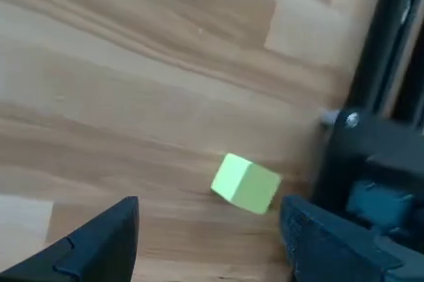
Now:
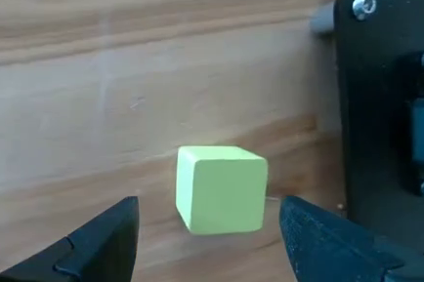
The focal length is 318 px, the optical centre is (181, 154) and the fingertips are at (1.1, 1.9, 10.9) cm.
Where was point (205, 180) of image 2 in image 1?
[249, 175]
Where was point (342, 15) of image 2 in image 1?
[340, 119]
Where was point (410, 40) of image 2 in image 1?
[364, 147]
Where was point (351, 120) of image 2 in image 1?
[324, 176]
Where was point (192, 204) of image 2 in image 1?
[238, 187]
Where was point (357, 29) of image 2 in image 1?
[344, 130]
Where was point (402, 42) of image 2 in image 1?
[360, 146]
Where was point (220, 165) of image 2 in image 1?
[259, 171]
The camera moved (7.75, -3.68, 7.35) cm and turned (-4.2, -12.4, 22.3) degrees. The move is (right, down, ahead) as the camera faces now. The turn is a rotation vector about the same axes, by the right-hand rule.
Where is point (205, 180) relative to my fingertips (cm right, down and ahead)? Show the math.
Match in image 1: (249, 175)
Lens distortion: small
Corrected for the turn = (249, 175) rotated by (4.2, 12.4, -22.3) degrees = (323, 109)
Parallax in x = 323 − 205 = 118 px
Pixels from centre = 323 − 181 = 142 px
Depth = (focal length × move right − pixels from centre × move ahead) / parallax = (318 × 7.75 − 142 × 7.35) / 118 = (2464.5 − 1043.7) / 118 = 1420.8 / 118 = 12.0 cm
Right of the camera = (x − centre x) × depth / focal length = (205 − 181) × 12.0 / 318 = 0.9 cm
Down from the camera = (y − centre y) × depth / focal length = (180 − 154) × 12.0 / 318 = 1.0 cm
Offset = (right, down, depth) − fingertips = (0.9, 1.0, 12.0) − (1.1, 1.9, 10.9) = (-0.2, -0.9, 1.1) cm
Is that point where the fingertips would close? maybe
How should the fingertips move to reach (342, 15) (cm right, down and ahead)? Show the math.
Match in image 1: (340, 119)
Lens distortion: small
Corrected for the turn = (340, 119) rotated by (4.2, 12.4, -22.3) degrees = (405, 7)
Parallax in x = 405 − 342 = 63 px
Pixels from centre = 405 − 181 = 224 px
Depth = (focal length × move right − pixels from centre × move ahead) / parallax = (318 × 7.75 − 224 × 7.35) / 63 = (2464.5 − 1646.4) / 63 = 818.1 / 63 = 13.0 cm
Right of the camera = (x − centre x) × depth / focal length = (342 − 181) × 13.0 / 318 = 6.6 cm
Down from the camera = (y − centre y) × depth / focal length = (15 − 154) × 13.0 / 318 = -5.7 cm
Offset = (right, down, depth) − fingertips = (6.6, -5.7, 13.0) − (1.1, 1.9, 10.9) = (5.5, -7.6, 2.1) cm
Is that point where the fingertips would close? no
